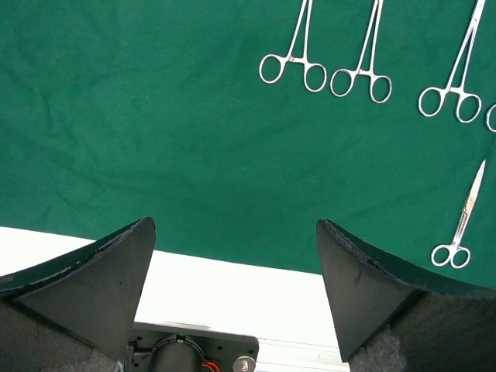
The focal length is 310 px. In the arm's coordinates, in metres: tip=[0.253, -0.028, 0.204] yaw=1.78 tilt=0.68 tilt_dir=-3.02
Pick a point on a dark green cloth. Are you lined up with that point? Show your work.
Dark green cloth: at (138, 110)
Where the gripper would land if lowered straight down: (232, 170)
Error right in the picture ≈ -0.097 m
Error up in the picture ≈ 0.064 m
Picture right, in the arm's axes = (cos(yaw), sin(yaw)) = (cos(1.78), sin(1.78)) = (-0.208, 0.978)
Picture up, in the arm's axes = (-sin(yaw), cos(yaw)) = (-0.978, -0.208)
Move = error right * picture right + error up * picture up = -0.097 * (-0.208, 0.978) + 0.064 * (-0.978, -0.208) = (-0.042, -0.108) m
New position = tip + move = (0.253, -0.028) + (-0.042, -0.108) = (0.211, -0.136) m
Distance to move = sqrt((-0.042)^2 + (-0.108)^2) = 0.116 m
Lined up (within 0.02 m)? 0.116 >= 0.02, so no
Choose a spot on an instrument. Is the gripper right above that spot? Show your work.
Instrument: at (453, 248)
Where the gripper would land if lowered straight down: (232, 170)
Error right in the picture ≈ 0.270 m
Error up in the picture ≈ -0.097 m
Picture right, in the arm's axes = (cos(yaw), sin(yaw)) = (cos(1.78), sin(1.78)) = (-0.208, 0.978)
Picture up, in the arm's axes = (-sin(yaw), cos(yaw)) = (-0.978, -0.208)
Move = error right * picture right + error up * picture up = 0.270 * (-0.208, 0.978) + (-0.097) * (-0.978, -0.208) = (0.039, 0.284) m
New position = tip + move = (0.253, -0.028) + (0.039, 0.284) = (0.292, 0.256) m
Distance to move = sqrt(0.039^2 + 0.284^2) = 0.287 m
Lined up (within 0.02 m)? 0.287 >= 0.02, so no
